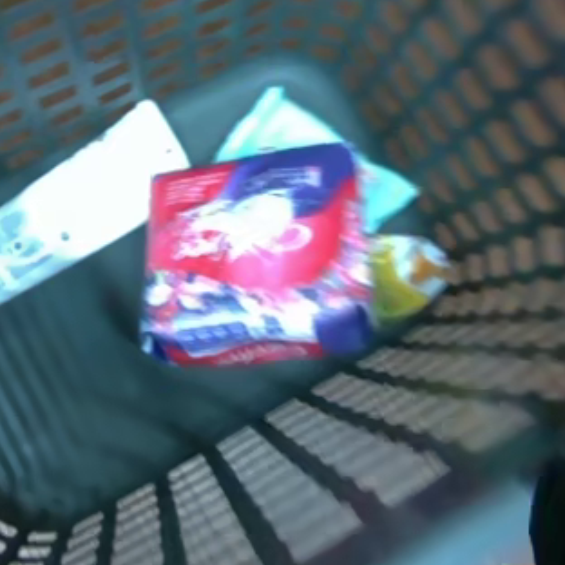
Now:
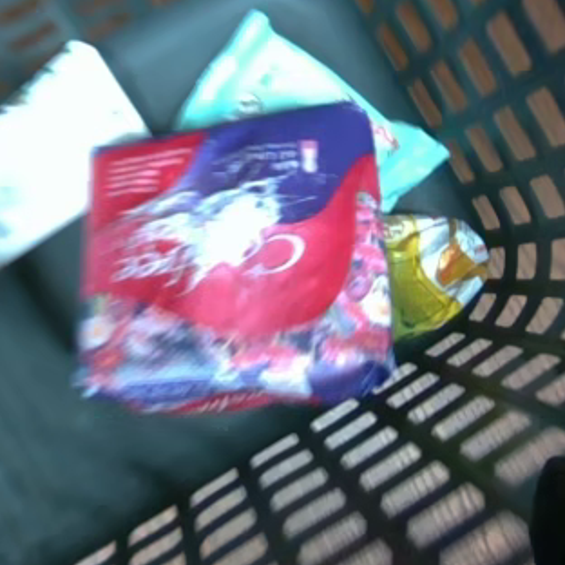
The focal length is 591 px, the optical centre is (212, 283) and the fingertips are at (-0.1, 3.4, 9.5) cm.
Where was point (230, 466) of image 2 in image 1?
[247, 423]
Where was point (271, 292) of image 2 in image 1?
[288, 262]
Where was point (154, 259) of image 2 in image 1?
[203, 244]
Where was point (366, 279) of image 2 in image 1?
[354, 256]
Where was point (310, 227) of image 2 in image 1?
[315, 220]
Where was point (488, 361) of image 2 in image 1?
[447, 336]
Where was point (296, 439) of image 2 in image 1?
[300, 402]
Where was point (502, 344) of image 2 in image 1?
[458, 326]
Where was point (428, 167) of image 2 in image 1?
[401, 200]
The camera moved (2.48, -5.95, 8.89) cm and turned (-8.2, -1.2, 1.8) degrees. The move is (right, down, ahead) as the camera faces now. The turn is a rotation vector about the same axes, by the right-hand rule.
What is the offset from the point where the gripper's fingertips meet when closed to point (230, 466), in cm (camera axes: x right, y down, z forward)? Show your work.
Match in image 1: (247, 423)
Lens distortion: small
Without the rotation = (247, 423) rotated by (8.2, 1.2, -1.8) degrees = (261, 335)
Shift in y = 335 - 466 = -131 px
Pixels from centre = 335 - 283 = 52 px
Depth = (focal length * move down - pixels from centre * move ahead) / shift = (591 * (-5.95) - 52 * 8.89) / (-131) = (-3516.45 - 462.28) / (-131) = -3978.73 / (-131) = 30.4 cm
Right of the camera = (x - centre x) * depth / focal length = (230 - 212) * 30.4 / 591 = 0.9 cm
Down from the camera = (y - centre y) * depth / focal length = (466 - 283) * 30.4 / 591 = 9.4 cm
Offset = (right, down, depth) - fingertips = (0.9, 9.4, 30.4) - (-0.1, 3.4, 9.5) = (1.0, 6.0, 20.9) cm
Between the fingers? no
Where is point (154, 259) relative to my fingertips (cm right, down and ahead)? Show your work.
Match in image 1: (203, 244)
Lens distortion: small
Without the rotation = (203, 244) rotated by (8.2, 1.2, -1.8) degrees = (213, 158)
Shift in y = 158 - 259 = -101 px
Pixels from centre = 158 - 283 = -125 px
Depth = (focal length * move down - pixels from centre * move ahead) / shift = (591 * (-5.95) - (-125) * 8.89) / (-101) = (-3516.45 - (-1111.25)) / (-101) = -2405.2 / (-101) = 23.8 cm
Right of the camera = (x - centre x) * depth / focal length = (154 - 212) * 23.8 / 591 = -2.3 cm
Down from the camera = (y - centre y) * depth / focal length = (259 - 283) * 23.8 / 591 = -1.0 cm
Offset = (right, down, depth) - fingertips = (-2.3, -1.0, 23.8) - (-0.1, 3.4, 9.5) = (-2.2, -4.4, 14.3) cm
Between the fingers? no
